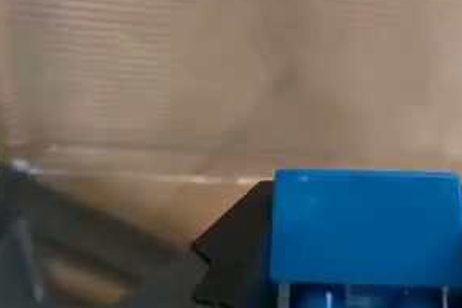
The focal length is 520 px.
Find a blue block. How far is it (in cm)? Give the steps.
Location: (367, 224)
Endpoints: (368, 284), (372, 171)
Size in the image = sqrt((372 - 368)^2 + (284 - 171)^2) = 113 px
Actual size: about 1.8 cm
Depth = focal length * actual size / size in the image = 520 * 1.8 / 113 = 8.3 cm
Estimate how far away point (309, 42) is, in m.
0.203
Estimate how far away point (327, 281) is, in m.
0.077
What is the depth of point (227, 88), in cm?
20.6
